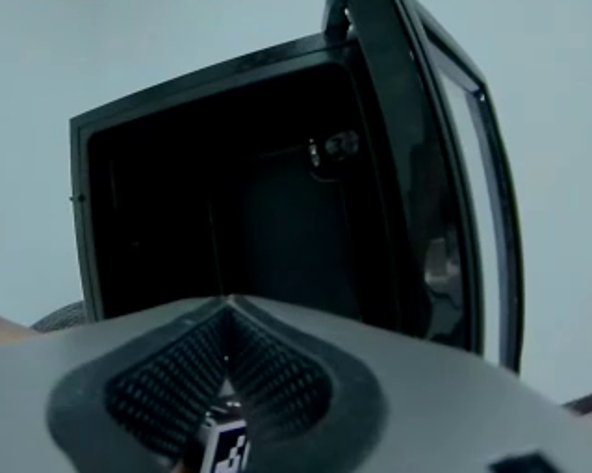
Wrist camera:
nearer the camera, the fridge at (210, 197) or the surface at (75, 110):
The fridge at (210, 197).
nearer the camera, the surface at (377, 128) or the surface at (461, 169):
The surface at (461, 169).
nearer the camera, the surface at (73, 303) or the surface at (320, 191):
The surface at (320, 191).
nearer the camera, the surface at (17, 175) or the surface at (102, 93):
The surface at (17, 175).
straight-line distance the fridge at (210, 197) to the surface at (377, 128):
16.7 inches.
